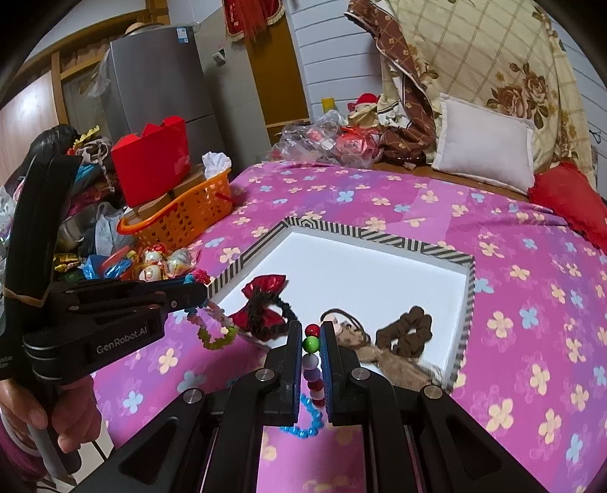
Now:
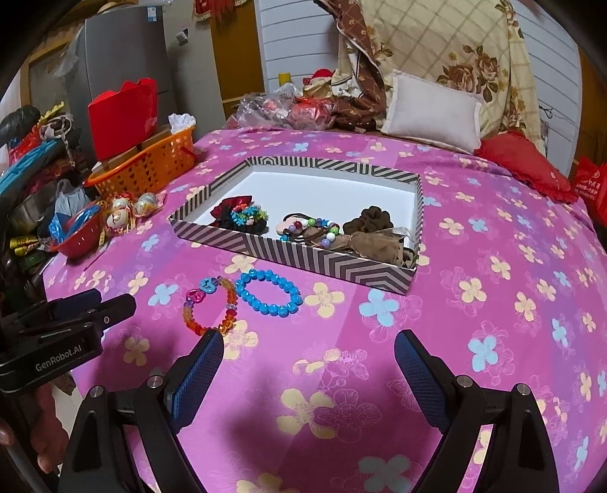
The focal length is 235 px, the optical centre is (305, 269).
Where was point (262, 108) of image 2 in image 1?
[306, 139]
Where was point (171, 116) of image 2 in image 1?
[205, 157]
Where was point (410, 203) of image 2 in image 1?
[460, 291]
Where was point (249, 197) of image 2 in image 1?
[283, 277]
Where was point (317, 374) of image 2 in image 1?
out of view
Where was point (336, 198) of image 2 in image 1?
[379, 285]
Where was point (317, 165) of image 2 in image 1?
[360, 235]
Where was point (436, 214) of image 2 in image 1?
[486, 307]
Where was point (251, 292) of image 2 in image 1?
hidden
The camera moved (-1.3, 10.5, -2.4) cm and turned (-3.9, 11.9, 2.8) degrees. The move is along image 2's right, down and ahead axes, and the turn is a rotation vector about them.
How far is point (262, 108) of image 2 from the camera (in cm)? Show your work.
Match in image 1: (306, 139)
Lens distortion: too large to triangulate
Depth ≈ 81.6 cm
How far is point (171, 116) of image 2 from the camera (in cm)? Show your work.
Match in image 1: (205, 157)
Lens distortion: too large to triangulate
Depth ≈ 45.8 cm
